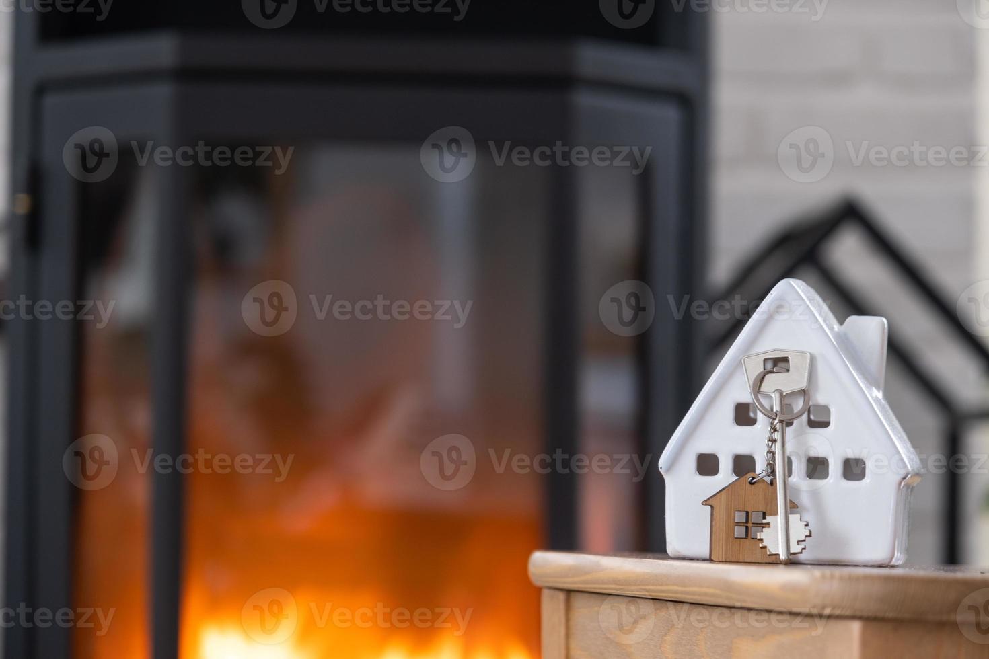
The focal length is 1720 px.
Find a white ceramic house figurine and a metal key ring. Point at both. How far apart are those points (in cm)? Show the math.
White ceramic house figurine: at (818, 444), depth ≈ 64.3 cm
Metal key ring: at (766, 409), depth ≈ 64.1 cm
Difference in the image plane ≈ 2.3 cm
Depth difference = 64.3 - 64.1 = 0.2 cm
Distance = √(difference in the image plane² + depth difference²) = √(2.3² + 0.2²) = 2.3 cm
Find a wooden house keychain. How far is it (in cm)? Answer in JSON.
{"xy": [766, 486], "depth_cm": 63.9}
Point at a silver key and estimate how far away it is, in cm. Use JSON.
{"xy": [778, 385], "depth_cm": 64.4}
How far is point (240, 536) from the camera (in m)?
0.948
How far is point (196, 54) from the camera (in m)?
0.937
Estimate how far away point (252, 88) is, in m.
0.948
